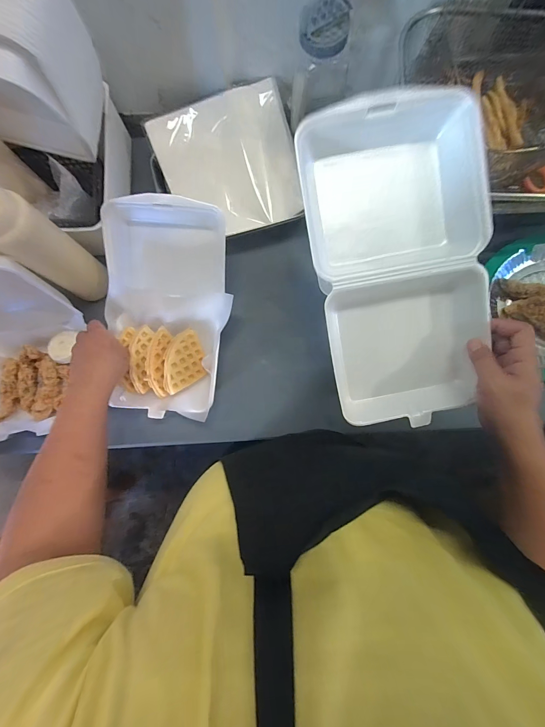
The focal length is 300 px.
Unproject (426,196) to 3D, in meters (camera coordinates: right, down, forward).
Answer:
(0.181, -0.196, 0.358)

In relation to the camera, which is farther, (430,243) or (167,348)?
(167,348)

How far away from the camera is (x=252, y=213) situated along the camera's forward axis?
551mm

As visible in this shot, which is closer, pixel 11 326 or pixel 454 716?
pixel 454 716

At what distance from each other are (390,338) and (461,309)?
8.6 centimetres

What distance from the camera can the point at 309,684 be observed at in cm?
14.7

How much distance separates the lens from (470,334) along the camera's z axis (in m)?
0.362

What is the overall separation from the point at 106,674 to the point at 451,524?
37.4cm

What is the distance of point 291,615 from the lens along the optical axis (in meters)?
0.169

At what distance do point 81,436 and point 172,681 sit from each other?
10.42 inches

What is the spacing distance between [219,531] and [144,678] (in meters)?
0.086

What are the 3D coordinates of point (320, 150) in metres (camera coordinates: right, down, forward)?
(0.054, -0.236, 0.337)

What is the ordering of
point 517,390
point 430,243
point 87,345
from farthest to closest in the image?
point 87,345 → point 430,243 → point 517,390

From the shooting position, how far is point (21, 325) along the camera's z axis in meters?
0.536

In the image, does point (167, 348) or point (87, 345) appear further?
point (167, 348)

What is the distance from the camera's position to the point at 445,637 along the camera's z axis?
16.7cm

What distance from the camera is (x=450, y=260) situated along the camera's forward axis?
334mm

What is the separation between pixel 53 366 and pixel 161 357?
0.189m

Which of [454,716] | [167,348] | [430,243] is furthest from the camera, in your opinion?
[167,348]

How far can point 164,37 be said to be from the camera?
45.6cm

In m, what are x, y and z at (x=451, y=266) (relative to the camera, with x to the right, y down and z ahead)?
(0.195, -0.106, 0.332)

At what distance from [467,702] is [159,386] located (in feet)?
1.525

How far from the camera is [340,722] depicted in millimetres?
136
